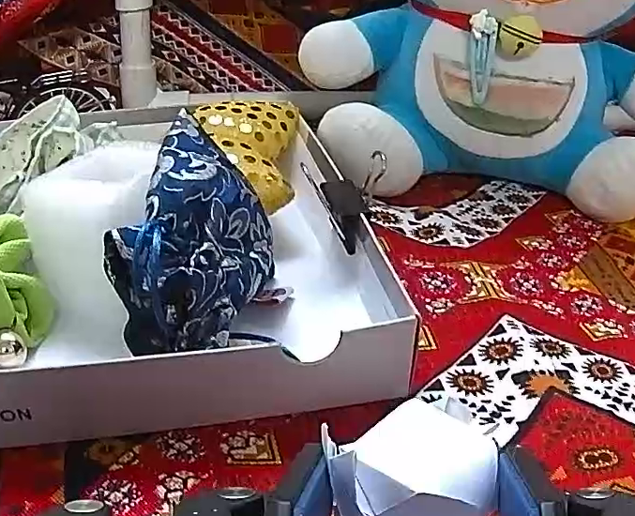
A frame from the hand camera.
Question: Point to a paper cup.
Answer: I don't see a paper cup.

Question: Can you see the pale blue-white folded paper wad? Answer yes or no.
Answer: Yes

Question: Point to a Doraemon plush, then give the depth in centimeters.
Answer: column 510, row 12, 34 cm

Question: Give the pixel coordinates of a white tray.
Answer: column 69, row 402

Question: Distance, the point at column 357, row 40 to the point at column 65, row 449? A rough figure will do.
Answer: 27 cm or so.

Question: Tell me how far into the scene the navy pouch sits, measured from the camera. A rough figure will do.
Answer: It's roughly 23 cm from the lens.

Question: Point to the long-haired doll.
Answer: The camera can't see the long-haired doll from here.

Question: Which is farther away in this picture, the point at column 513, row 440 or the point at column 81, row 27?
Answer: The more distant is the point at column 81, row 27.

